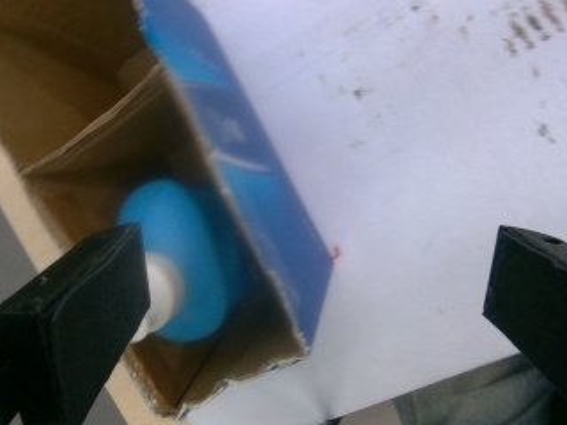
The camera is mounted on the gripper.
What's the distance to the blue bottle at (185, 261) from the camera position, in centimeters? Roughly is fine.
Close to 18cm.
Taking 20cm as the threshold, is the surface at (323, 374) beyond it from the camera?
Yes
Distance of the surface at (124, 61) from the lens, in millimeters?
Roughly 339mm.
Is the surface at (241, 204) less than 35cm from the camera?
Yes
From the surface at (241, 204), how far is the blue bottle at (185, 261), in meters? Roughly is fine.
It comes to 0.04m.
